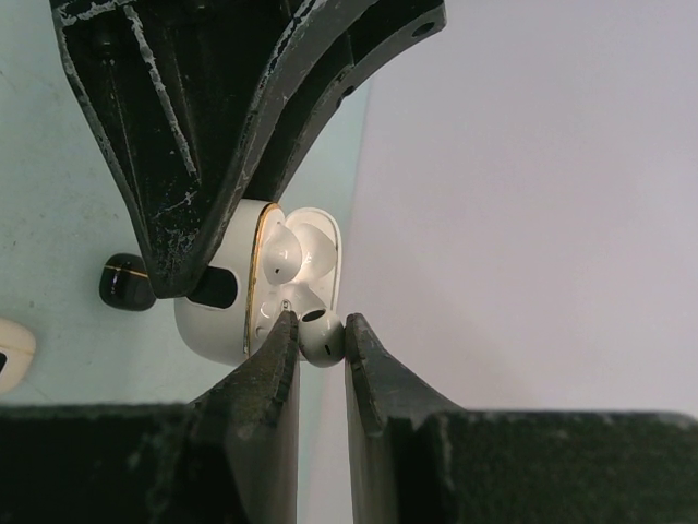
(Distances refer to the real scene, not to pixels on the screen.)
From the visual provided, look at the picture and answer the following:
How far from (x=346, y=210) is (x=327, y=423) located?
36.3cm

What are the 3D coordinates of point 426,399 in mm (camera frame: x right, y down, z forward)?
(13, 23, 79)

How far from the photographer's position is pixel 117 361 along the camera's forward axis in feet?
1.25

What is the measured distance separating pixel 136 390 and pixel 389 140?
2.005ft

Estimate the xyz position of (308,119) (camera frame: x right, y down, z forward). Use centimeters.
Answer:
(-1.3, -4.6, 15.2)

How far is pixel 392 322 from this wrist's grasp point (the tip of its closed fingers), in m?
0.64

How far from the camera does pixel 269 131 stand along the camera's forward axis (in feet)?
0.42

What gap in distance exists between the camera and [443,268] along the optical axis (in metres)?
0.77

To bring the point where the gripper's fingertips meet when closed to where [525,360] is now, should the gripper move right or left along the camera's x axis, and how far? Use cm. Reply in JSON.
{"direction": "right", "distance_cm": 26.4}

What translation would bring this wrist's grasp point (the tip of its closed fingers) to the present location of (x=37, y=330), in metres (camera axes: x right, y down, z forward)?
(-0.207, 0.029, 0.163)

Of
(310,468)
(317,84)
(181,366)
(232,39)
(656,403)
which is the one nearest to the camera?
(232,39)

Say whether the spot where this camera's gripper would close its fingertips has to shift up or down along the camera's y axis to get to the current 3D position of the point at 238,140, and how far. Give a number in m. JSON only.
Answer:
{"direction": "up", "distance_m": 0.050}

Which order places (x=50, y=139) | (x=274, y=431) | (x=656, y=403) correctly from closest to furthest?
(x=274, y=431), (x=50, y=139), (x=656, y=403)

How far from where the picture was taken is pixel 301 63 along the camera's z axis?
12.1cm

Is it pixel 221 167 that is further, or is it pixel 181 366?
pixel 181 366

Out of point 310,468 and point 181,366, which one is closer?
point 181,366

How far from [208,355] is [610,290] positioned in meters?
0.67

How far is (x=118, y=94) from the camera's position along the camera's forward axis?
130mm

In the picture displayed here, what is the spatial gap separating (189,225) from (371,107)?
79.5 centimetres

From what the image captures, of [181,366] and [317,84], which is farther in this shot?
[181,366]

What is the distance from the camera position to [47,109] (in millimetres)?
305

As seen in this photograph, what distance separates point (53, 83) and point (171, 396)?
289 millimetres

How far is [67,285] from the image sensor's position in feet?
1.08

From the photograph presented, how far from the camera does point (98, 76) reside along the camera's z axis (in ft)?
0.41

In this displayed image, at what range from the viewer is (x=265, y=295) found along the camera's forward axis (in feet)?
0.47

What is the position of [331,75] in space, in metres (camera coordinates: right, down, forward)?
(-0.006, -0.059, 0.148)

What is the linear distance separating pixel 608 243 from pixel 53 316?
68.6 centimetres
